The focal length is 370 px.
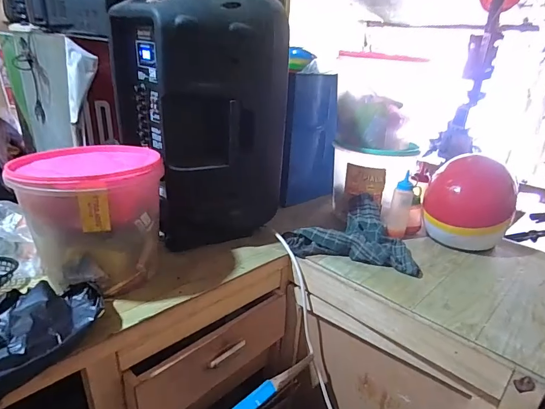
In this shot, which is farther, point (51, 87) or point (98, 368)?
point (51, 87)

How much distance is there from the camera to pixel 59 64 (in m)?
1.202

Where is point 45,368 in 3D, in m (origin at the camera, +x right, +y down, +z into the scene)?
(-0.333, 0.244, 0.539)

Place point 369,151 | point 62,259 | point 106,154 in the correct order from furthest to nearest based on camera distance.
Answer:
point 369,151
point 106,154
point 62,259

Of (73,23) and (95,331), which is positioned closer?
(95,331)

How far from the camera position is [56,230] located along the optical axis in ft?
2.179

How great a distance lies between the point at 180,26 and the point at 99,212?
1.241ft

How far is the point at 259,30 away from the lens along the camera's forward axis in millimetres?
785

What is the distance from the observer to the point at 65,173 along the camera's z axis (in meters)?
0.671

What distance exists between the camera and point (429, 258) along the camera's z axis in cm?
95.7

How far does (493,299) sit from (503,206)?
265 mm

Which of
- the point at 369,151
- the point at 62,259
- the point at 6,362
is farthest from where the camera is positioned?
the point at 369,151

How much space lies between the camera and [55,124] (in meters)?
1.386

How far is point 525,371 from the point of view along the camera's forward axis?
0.576 m

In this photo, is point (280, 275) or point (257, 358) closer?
point (280, 275)

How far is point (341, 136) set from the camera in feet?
3.564

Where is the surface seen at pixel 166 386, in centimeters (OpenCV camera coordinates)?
(-20.2, 35.1, 68.4)

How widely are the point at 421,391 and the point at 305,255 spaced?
40.8cm

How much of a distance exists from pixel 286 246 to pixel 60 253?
48.9 cm

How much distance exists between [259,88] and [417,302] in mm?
571

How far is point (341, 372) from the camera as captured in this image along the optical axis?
91.0 centimetres

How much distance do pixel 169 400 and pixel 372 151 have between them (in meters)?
0.793

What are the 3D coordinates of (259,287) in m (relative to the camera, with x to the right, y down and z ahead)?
(-0.028, 0.201, 0.865)
